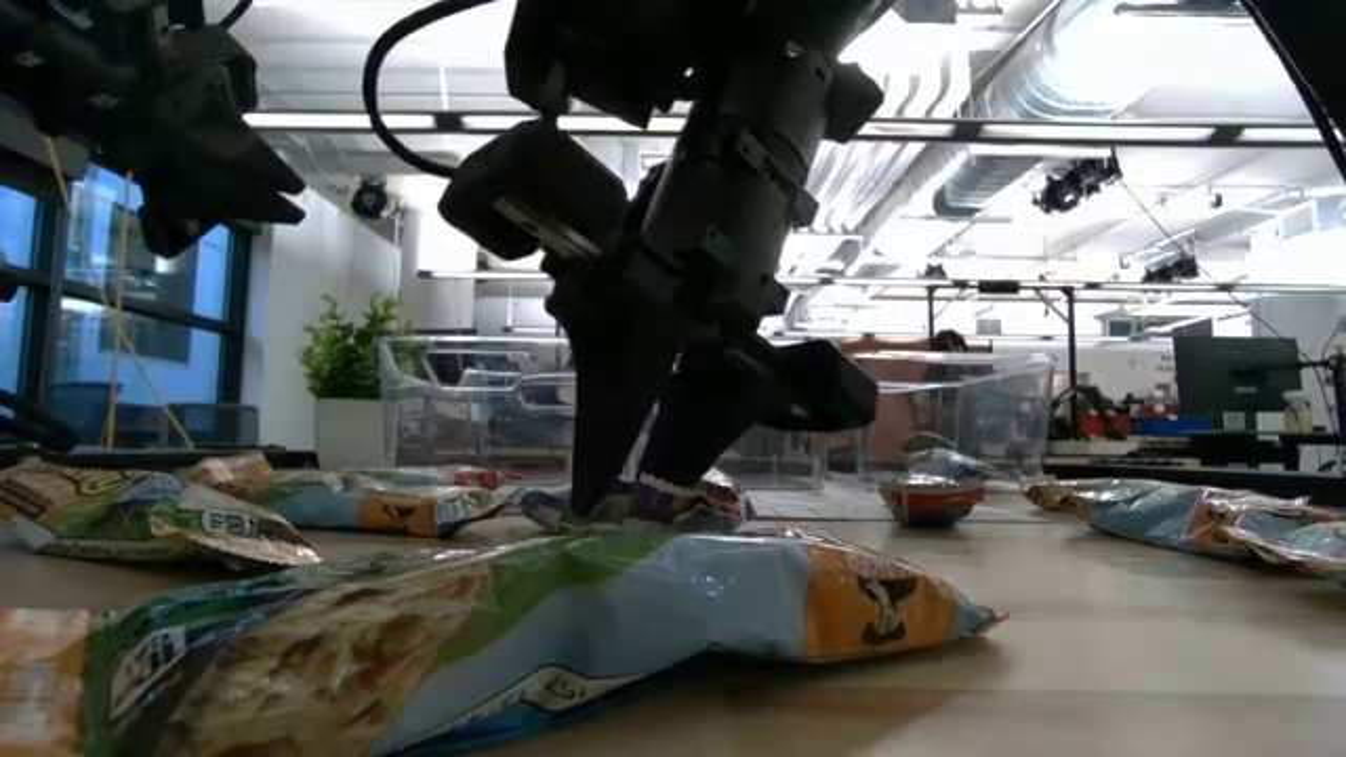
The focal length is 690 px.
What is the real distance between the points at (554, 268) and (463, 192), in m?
0.087
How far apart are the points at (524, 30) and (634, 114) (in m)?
0.050
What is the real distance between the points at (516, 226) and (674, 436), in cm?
9.3
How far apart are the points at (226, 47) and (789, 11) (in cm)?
37.1
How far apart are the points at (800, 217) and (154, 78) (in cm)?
36.3
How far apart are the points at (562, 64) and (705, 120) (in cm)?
5.9
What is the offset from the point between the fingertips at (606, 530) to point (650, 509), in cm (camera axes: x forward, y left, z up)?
0.1, -1.5, 0.7
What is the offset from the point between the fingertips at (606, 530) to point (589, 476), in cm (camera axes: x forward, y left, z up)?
-0.7, 0.5, 2.0
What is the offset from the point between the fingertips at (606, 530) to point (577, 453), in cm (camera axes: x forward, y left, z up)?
0.2, 1.0, 2.7
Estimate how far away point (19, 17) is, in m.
0.378
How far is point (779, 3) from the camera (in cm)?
27.8
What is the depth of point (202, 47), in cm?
42.6
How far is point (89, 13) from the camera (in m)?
0.328
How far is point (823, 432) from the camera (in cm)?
30.1
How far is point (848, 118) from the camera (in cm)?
30.0
